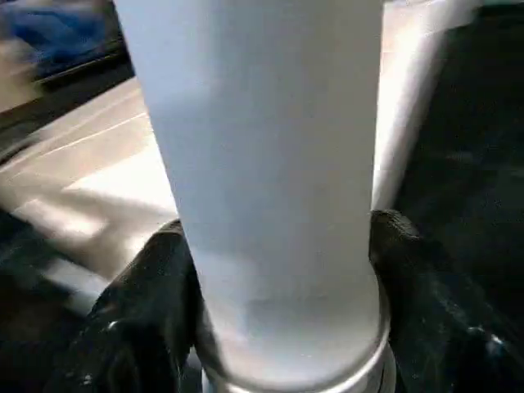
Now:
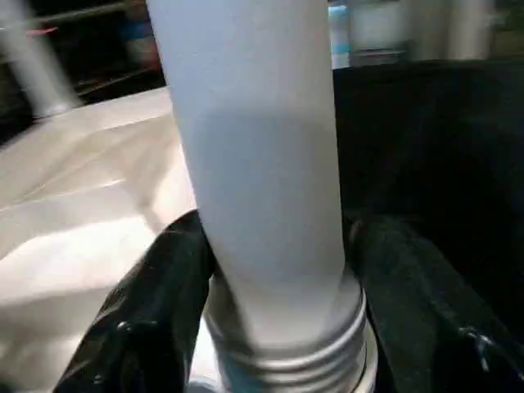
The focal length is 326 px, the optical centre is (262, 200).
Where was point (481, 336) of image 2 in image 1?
on the gripper
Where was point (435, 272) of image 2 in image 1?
on the gripper
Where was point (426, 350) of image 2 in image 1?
on the gripper
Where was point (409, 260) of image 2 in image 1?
on the gripper
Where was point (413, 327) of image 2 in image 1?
on the gripper
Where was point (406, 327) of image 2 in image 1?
on the gripper
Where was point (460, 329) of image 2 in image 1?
on the gripper
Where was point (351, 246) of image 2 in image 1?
on the gripper
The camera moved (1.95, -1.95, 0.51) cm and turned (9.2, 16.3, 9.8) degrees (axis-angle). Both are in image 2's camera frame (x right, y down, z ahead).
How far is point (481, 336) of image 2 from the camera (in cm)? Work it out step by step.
Same point in image 1: it moves with the camera, so can't triangulate
Depth ~ 4.3 cm
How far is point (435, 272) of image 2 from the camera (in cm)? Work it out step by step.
Same point in image 1: it moves with the camera, so can't triangulate
Depth ~ 5.4 cm
